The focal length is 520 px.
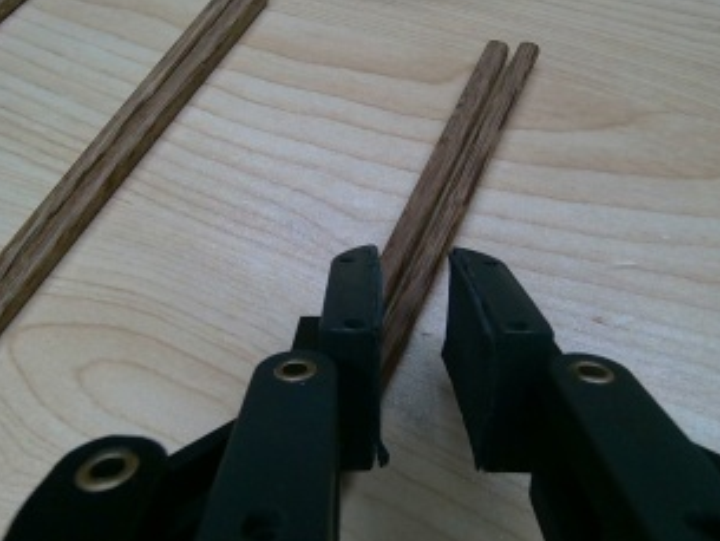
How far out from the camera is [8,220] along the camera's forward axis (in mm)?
145

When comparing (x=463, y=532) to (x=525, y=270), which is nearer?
(x=463, y=532)

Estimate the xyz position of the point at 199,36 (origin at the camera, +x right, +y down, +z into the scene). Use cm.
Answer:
(-5.2, -7.6, 16.8)

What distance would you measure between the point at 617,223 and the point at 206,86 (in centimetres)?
12.9

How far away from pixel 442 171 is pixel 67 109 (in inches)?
4.72

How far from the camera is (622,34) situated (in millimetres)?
163

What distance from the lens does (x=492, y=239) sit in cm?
13.1

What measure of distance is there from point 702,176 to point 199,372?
0.140 m

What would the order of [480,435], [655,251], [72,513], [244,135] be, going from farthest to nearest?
[244,135], [655,251], [480,435], [72,513]

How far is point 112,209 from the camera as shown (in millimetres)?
145

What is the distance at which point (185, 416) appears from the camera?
11.6cm

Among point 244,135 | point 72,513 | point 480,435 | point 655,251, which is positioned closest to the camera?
point 72,513

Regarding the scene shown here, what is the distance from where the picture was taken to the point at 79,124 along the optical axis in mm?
160

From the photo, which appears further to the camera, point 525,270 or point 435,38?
point 435,38

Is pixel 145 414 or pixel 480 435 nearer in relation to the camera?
pixel 480 435

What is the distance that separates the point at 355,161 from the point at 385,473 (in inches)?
3.28

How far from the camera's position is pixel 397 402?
0.373 feet

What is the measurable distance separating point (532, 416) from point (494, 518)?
0.038 meters

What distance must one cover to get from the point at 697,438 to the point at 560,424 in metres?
0.063

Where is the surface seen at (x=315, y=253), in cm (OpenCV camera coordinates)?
(-1.1, -0.4, 13.3)

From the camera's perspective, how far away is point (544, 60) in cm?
16.0

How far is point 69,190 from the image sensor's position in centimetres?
14.3

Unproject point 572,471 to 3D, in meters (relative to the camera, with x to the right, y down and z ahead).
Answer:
(0.027, 0.025, 0.064)
